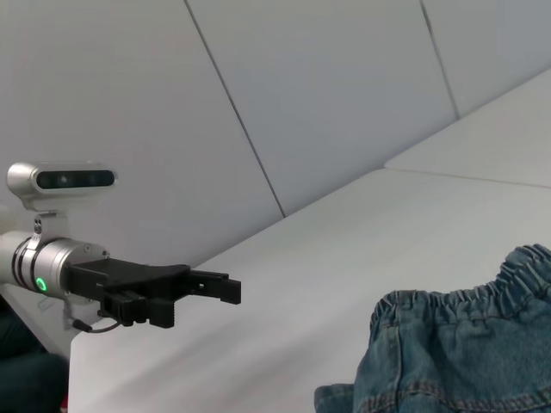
### camera distance: the spot at pixel (199, 86) less than the waist at (465, 311)? Reply YES or NO.
NO

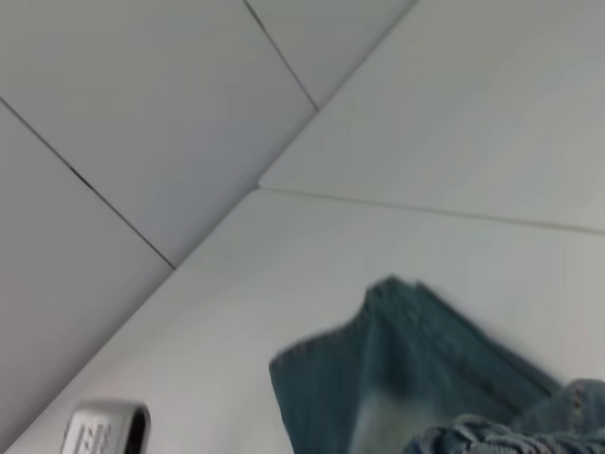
### camera distance: the spot at pixel (178, 382) less than the flat leg at (397, 369)? Reply YES or NO.
NO

